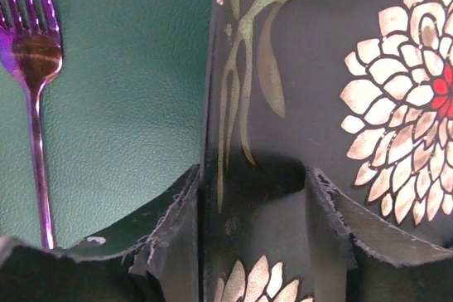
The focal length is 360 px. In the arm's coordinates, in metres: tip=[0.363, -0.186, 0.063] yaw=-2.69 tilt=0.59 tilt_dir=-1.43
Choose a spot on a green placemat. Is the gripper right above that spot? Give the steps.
Green placemat: pixel (131, 94)
Where the gripper would land: (259, 176)
Offset right in the image ≈ -0.050 m
Offset up in the image ≈ 0.032 m
Image right, in the arm's axes = (cos(yaw), sin(yaw)) = (cos(-2.69), sin(-2.69)) = (-0.900, -0.436)
Image up, in the arm's axes = (-sin(yaw), cos(yaw)) = (0.436, -0.900)
Move = offset right × image right + offset up × image up = -0.050 × (-0.900, -0.436) + 0.032 × (0.436, -0.900) = (0.059, -0.007) m
Target = tip + move = (0.363, -0.186) + (0.059, -0.007) = (0.422, -0.193) m
Distance to move = √(0.059² + (-0.007)²) = 0.059 m
Lined up (within 0.02 m)? 0.059 ≥ 0.02, so no
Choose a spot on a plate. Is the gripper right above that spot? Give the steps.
Plate: pixel (404, 53)
Where the gripper would land: (259, 176)
Offset right in the image ≈ 0.060 m
Offset up in the image ≈ 0.049 m
Image right, in the arm's axes = (cos(yaw), sin(yaw)) = (cos(-2.69), sin(-2.69)) = (-0.900, -0.436)
Image up, in the arm's axes = (-sin(yaw), cos(yaw)) = (0.436, -0.900)
Move = offset right × image right + offset up × image up = 0.060 × (-0.900, -0.436) + 0.049 × (0.436, -0.900) = (-0.033, -0.070) m
Target = tip + move = (0.363, -0.186) + (-0.033, -0.070) = (0.330, -0.256) m
Distance to move = √((-0.033)² + (-0.070)²) = 0.077 m
Lined up (within 0.02 m)? 0.077 ≥ 0.02, so no
